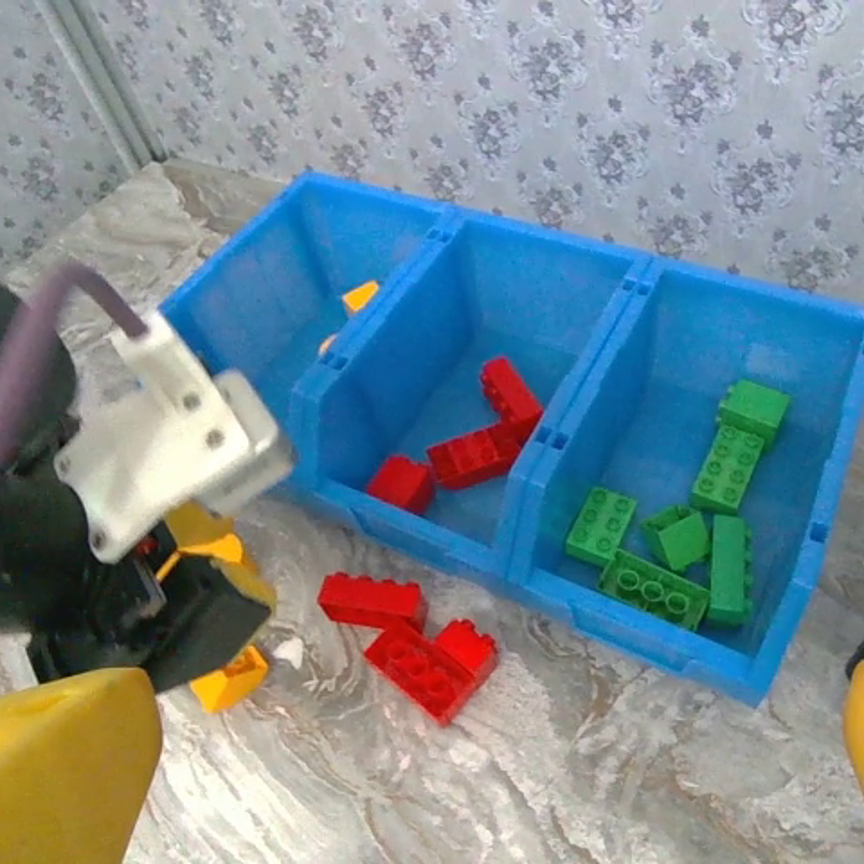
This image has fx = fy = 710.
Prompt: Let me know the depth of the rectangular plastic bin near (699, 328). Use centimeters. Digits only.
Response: 49.3

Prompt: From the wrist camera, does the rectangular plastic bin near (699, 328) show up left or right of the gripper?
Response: right

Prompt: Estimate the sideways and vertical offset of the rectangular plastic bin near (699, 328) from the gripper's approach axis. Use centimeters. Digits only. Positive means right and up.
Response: 14.3, -7.2

